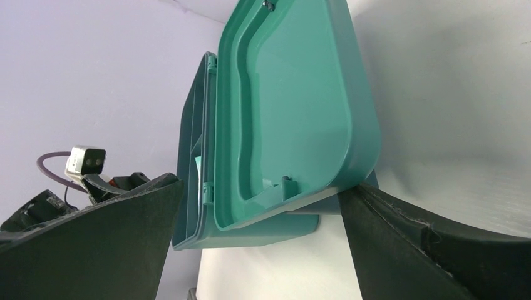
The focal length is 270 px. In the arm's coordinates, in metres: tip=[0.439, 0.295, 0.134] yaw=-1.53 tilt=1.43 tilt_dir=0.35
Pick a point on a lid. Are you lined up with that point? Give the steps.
Lid: pixel (297, 130)
Going straight down, the gripper lands at: (308, 187)
Offset right in the image ≈ -0.010 m
Offset up in the image ≈ 0.041 m
Image right, in the arm's axes = (cos(yaw), sin(yaw)) = (cos(-1.53), sin(-1.53)) = (0.041, -0.999)
Image up, in the arm's axes = (-sin(yaw), cos(yaw)) = (0.999, 0.041)
Move = offset right · image right + offset up · image up = -0.010 · (0.041, -0.999) + 0.041 · (0.999, 0.041) = (0.041, 0.012) m
Goal = tip + move = (0.439, 0.295) + (0.041, 0.012) = (0.480, 0.307) m
Length of the move = √(0.041² + 0.012²) = 0.043 m
Lined up (within 0.02 m)? 0.043 ≥ 0.02, so no
